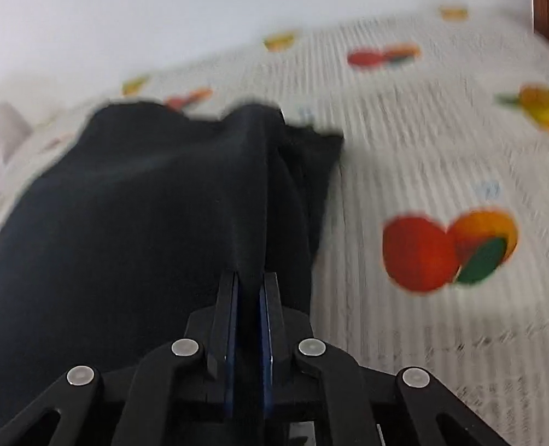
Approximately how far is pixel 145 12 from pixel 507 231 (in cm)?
52.5

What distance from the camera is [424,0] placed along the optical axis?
367 millimetres

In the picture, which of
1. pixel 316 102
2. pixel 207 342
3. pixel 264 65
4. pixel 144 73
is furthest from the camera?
pixel 144 73

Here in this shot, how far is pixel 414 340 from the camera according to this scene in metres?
0.157

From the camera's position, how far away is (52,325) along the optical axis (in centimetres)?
13.1

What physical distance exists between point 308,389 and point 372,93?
0.941 feet

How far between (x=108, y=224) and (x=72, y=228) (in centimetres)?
2.8

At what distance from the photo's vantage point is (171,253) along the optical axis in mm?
139

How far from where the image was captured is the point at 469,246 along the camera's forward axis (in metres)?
0.176

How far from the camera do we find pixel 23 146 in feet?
1.726

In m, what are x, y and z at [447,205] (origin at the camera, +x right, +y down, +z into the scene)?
(0.113, -0.009, 0.198)

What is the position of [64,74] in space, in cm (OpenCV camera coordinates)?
(-38.7, -27.0, 48.6)

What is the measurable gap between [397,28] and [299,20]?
0.143 m

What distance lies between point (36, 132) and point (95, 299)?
2.013 ft

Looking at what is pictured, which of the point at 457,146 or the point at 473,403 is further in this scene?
the point at 457,146

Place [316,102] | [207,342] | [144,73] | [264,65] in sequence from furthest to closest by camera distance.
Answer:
[144,73] > [264,65] > [316,102] > [207,342]

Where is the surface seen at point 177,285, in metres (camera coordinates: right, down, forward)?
(-0.039, 0.026, 0.131)

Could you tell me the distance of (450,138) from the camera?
229mm

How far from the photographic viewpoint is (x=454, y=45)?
1.003 feet

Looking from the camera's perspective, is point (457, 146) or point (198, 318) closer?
point (198, 318)

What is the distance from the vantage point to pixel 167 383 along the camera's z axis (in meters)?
0.059

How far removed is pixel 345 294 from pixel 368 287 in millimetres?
13

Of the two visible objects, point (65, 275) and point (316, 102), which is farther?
point (316, 102)
